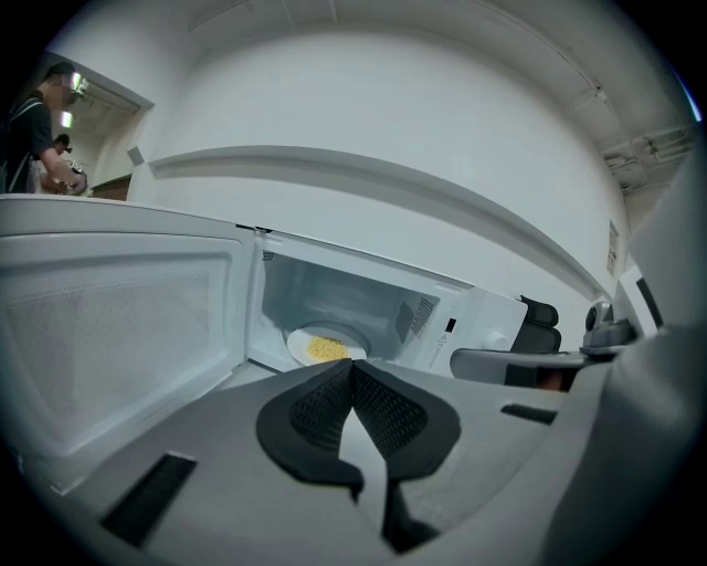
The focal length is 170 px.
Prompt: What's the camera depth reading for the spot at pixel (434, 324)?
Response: 23.4 cm.

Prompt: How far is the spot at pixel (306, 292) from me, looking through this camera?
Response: 52.2 cm.

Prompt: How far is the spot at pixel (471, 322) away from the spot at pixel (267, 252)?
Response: 32.8 cm.

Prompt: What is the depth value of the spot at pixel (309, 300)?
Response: 52.8 cm.

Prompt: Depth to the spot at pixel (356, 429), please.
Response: 21.0 cm.

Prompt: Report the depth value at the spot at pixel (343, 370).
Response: 9.3 cm.

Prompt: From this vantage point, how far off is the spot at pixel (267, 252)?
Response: 25.4 cm.

